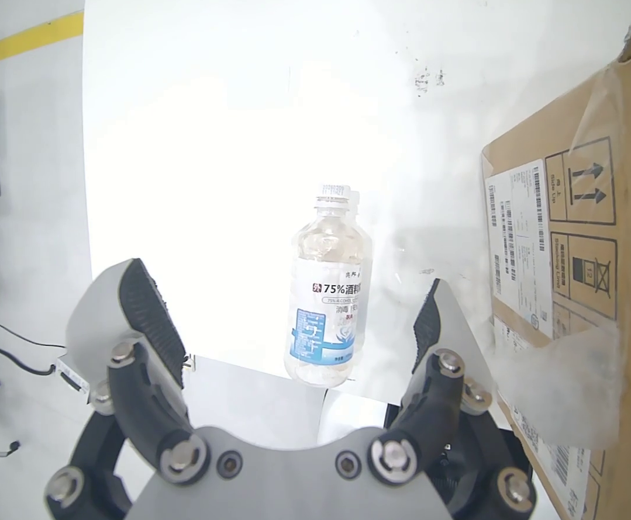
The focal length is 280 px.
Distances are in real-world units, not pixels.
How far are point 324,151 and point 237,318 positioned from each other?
20.7 centimetres

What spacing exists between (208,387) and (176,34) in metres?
1.129

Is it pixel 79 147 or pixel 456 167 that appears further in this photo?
pixel 79 147

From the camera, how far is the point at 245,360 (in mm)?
330

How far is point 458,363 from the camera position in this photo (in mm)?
90

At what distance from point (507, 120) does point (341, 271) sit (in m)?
0.188

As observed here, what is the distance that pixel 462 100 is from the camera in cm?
24.5

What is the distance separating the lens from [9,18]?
40.64 inches

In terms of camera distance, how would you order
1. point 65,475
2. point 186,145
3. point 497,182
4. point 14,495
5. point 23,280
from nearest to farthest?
1. point 65,475
2. point 497,182
3. point 186,145
4. point 23,280
5. point 14,495

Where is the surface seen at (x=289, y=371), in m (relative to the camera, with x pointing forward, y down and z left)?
(0.260, 0.106, 0.025)

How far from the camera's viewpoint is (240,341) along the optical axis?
32.7 centimetres

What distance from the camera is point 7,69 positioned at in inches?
42.25

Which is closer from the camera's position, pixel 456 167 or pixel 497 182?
pixel 497 182

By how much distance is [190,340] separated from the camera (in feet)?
1.127

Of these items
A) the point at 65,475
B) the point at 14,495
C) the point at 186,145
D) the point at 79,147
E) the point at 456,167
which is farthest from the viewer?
the point at 14,495

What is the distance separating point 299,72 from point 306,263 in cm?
18.8

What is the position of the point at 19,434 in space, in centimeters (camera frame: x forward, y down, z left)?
(146.2, 111.2, 188.3)

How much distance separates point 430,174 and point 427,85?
77 mm

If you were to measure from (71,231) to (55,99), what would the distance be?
0.565 meters

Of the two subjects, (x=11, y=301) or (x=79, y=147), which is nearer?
(x=79, y=147)

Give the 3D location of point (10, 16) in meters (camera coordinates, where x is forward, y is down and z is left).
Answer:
(1.029, -1.131, 1.393)

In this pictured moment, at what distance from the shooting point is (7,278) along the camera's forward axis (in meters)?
1.256

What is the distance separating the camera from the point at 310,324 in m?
0.235
